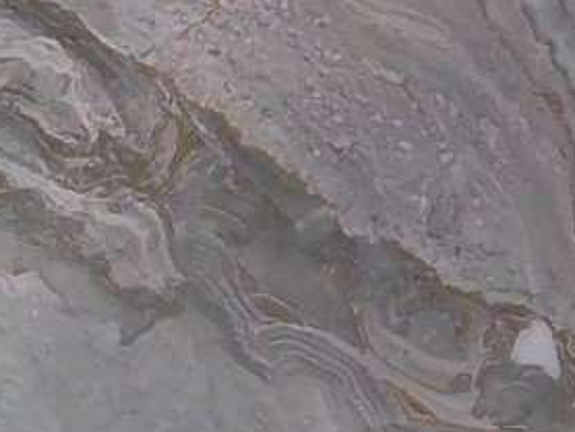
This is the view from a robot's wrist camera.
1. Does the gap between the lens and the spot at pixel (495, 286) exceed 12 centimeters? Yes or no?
Yes.
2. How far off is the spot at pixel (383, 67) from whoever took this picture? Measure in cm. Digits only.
26.3
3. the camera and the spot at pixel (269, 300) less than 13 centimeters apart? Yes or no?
No.
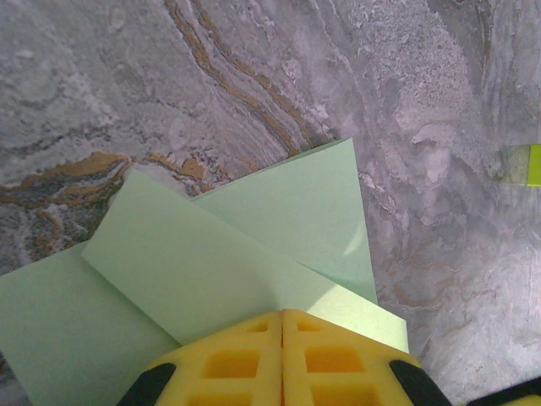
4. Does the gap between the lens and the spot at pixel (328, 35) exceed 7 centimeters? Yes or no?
Yes.
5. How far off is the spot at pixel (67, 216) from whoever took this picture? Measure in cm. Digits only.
6.0
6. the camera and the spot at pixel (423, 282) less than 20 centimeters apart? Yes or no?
Yes.
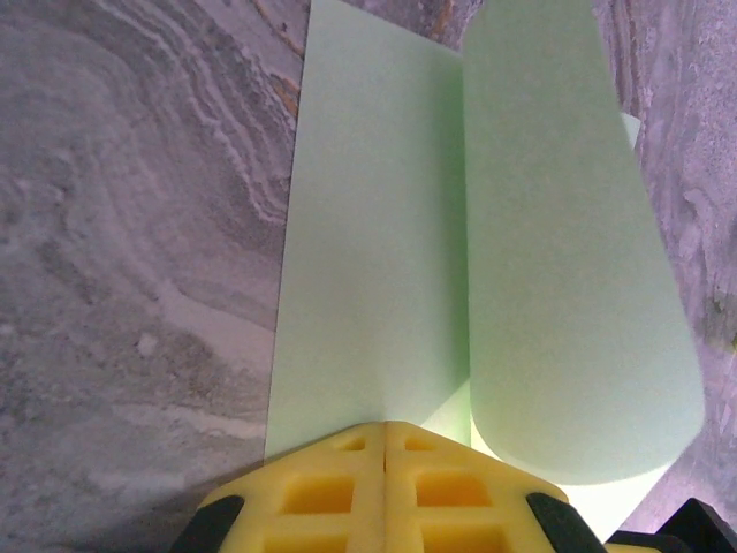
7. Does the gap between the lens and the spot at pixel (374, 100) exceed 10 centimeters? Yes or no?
No.
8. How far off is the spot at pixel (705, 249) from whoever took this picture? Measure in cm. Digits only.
20.1
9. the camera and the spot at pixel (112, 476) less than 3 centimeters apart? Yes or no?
No.
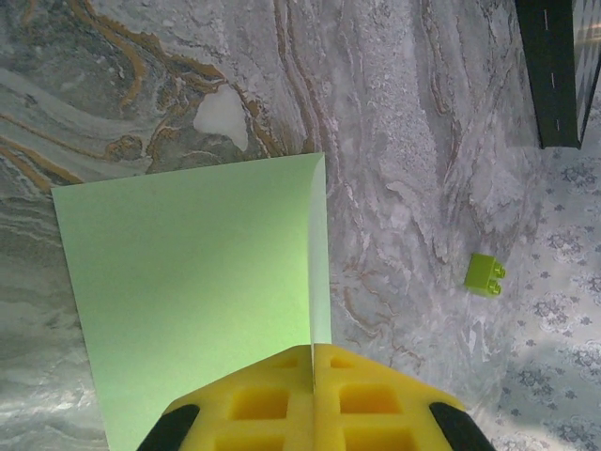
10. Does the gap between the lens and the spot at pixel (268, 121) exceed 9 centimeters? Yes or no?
Yes.
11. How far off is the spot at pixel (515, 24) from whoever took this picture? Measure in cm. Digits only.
32.7
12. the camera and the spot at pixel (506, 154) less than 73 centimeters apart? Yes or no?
Yes.
